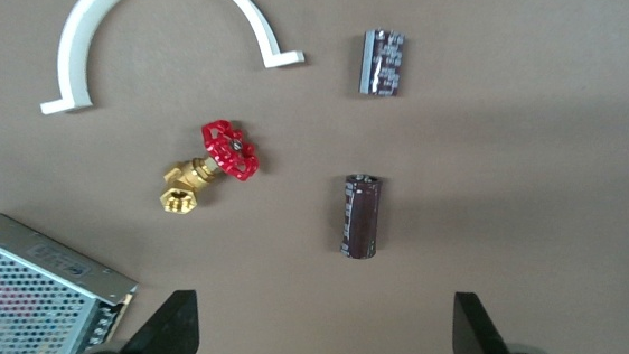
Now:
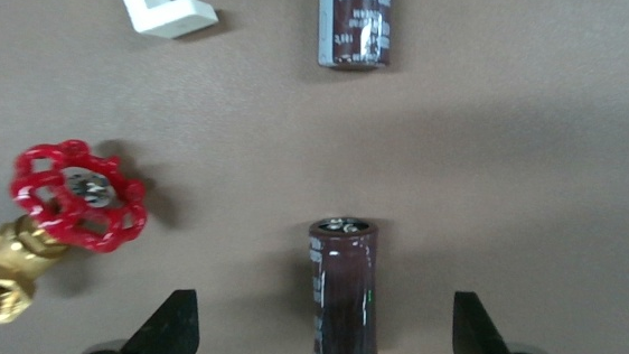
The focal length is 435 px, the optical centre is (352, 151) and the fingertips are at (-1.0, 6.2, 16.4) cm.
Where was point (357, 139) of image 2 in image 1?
[375, 131]
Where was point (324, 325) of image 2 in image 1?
[350, 229]
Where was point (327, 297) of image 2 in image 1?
[353, 215]
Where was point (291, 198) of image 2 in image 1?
[335, 161]
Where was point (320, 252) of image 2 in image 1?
[352, 190]
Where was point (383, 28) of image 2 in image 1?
[395, 77]
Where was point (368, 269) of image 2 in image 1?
[376, 203]
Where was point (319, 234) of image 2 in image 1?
[351, 181]
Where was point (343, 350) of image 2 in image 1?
[359, 242]
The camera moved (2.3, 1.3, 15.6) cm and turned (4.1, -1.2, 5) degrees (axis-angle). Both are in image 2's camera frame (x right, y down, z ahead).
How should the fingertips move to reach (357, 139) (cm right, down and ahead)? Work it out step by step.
In image 1: (375, 131)
Lens distortion: small
With the camera's turn undone = (375, 131) rotated by (-4.1, 1.2, -5) degrees = (384, 160)
Shift in x = 384 − 357 = 27 px
Pixels from centre = 384 − 352 = 32 px
Depth = (focal length × move right − pixels from centre × move ahead) / shift = (435 × 2.3 − 32 × 15.6) / 27 = (1000.5 − 499.2) / 27 = 501.3 / 27 = 18.6 cm
Right of the camera = (x − centre x) × depth / focal length = (357 − 352) × 18.6 / 435 = 0.2 cm
Down from the camera = (y − centre y) × depth / focal length = (139 − 151) × 18.6 / 435 = -0.5 cm
From the fingertips = (right, down, depth) − fingertips = (0.2, -0.5, 18.6) − (-1.0, 6.2, 16.4) = (1.2, -6.7, 2.2) cm
Between the fingers? no
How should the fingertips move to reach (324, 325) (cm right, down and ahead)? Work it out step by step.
In image 1: (350, 229)
Lens distortion: small
With the camera's turn undone = (350, 229) rotated by (-4.1, 1.2, -5) degrees = (367, 261)
Shift in y = 261 − 325 = -64 px
Pixels from centre = 261 − 151 = 110 px
Depth = (focal length × move down − pixels from centre × move ahead) / shift = (435 × 1.3 − 110 × 15.6) / (-64) = (565.5 − 1716) / (-64) = -1150.5 / (-64) = 18.0 cm
Right of the camera = (x − centre x) × depth / focal length = (324 − 352) × 18.0 / 435 = -1.2 cm
Down from the camera = (y − centre y) × depth / focal length = (325 − 151) × 18.0 / 435 = 7.2 cm
From the fingertips = (right, down, depth) − fingertips = (-1.2, 7.2, 18.0) − (-1.0, 6.2, 16.4) = (-0.2, 1.0, 1.6) cm
Between the fingers? maybe
